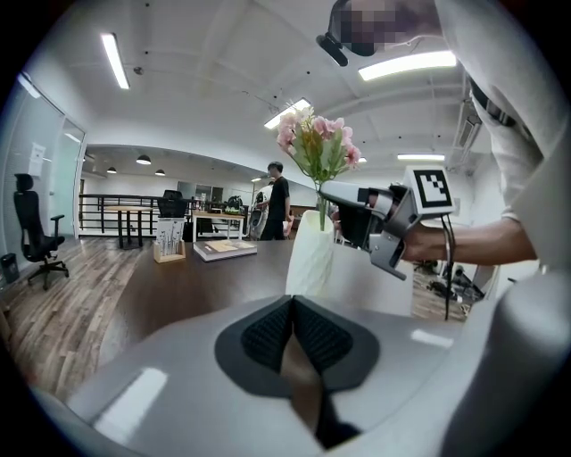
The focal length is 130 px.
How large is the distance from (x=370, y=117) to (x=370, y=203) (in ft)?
12.29

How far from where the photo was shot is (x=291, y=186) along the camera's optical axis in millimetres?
6490

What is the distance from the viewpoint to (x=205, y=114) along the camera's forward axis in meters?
2.47

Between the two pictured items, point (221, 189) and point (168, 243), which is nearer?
point (168, 243)

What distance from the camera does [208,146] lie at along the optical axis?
275.0 centimetres

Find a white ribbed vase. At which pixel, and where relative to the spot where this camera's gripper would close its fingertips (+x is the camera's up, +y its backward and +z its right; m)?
[310,255], offset (0.012, -0.087, 0.024)

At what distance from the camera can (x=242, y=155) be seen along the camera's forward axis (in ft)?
11.04

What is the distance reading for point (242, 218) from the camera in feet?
8.45

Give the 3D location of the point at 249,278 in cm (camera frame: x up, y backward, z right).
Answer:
(-14.5, -37.0, -11.5)

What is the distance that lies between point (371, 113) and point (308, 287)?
379.0 cm

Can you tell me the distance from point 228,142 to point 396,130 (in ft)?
14.26

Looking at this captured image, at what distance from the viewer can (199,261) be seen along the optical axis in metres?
0.40

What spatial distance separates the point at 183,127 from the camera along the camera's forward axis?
2.24 meters

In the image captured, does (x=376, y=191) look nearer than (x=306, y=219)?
Yes

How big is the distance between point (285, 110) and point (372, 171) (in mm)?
3902

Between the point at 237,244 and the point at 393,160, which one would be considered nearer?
the point at 237,244

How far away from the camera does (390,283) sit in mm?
415

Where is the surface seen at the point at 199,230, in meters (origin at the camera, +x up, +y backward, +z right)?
(-0.060, -2.909, -2.163)
